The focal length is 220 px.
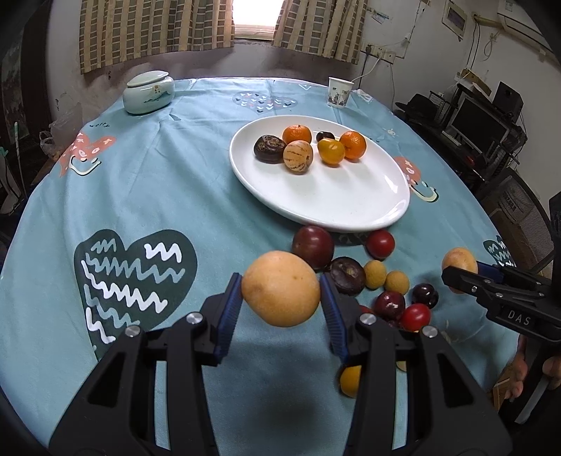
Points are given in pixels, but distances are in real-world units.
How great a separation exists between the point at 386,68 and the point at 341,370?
1.52 metres

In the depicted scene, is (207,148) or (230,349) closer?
(230,349)

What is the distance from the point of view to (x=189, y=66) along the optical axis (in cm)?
84.8

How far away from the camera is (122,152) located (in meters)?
0.28

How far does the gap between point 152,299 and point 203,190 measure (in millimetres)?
142

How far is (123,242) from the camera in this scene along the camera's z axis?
0.18 meters

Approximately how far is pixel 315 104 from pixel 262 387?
23.30 inches

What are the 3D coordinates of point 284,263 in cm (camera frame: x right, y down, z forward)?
(0.2, 2.2, 11.2)

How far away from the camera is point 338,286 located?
174 millimetres

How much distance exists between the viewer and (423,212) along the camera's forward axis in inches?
11.44

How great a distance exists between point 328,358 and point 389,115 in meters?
0.67

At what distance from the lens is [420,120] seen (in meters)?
0.97

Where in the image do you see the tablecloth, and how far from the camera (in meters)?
(147, 182), 0.243 meters

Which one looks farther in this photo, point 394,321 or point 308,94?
point 308,94

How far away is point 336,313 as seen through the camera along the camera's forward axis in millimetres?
81

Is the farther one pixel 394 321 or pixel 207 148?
pixel 207 148

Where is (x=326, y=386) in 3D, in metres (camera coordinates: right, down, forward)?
(0.036, 0.128, 0.130)

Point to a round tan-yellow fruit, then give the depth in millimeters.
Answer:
(281,288), 102 millimeters

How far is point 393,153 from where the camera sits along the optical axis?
39.5 centimetres
